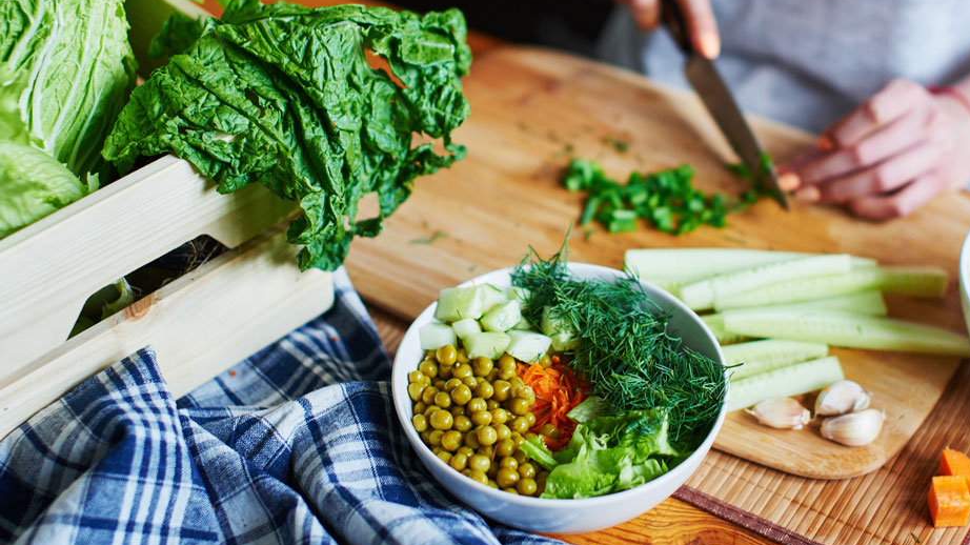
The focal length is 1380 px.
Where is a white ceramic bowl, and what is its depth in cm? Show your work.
Position in the image: (541, 505)
Edge pixels: (419, 455), (725, 397)
Span in the image = √((725 − 419)² + (455 − 397)²) = 311 px
True span ≈ 14.3 cm
Depth = focal length × true span / span in the image = 1380 × 14.3 / 311 = 63.5 cm
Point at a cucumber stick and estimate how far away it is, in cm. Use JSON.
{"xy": [847, 330], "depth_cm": 75.8}
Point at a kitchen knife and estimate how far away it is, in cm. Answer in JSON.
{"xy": [719, 97], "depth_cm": 88.2}
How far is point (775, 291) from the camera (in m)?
0.774
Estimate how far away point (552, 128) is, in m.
0.927
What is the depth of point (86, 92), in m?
0.650
